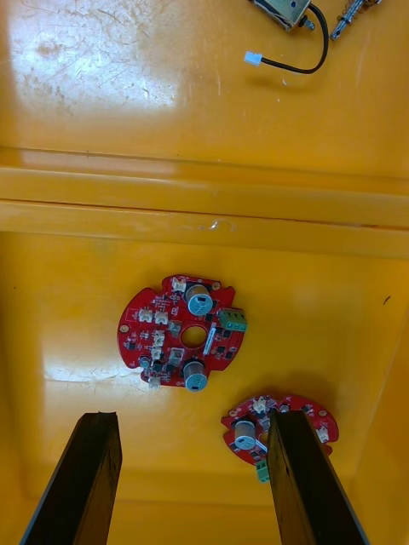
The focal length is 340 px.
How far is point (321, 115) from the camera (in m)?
0.202
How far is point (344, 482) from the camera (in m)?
0.304
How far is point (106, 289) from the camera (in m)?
0.238
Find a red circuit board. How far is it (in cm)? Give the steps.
Pixel: (135, 341)
Edges: (117, 343), (220, 322)
Apparent size = √((220 − 117)² + (343 − 322)²) = 105 px
Physical size ≈ 7.4 cm
Distance from the camera = focal length × physical size / apparent size = 340 × 7.4 / 105 = 24.0 cm
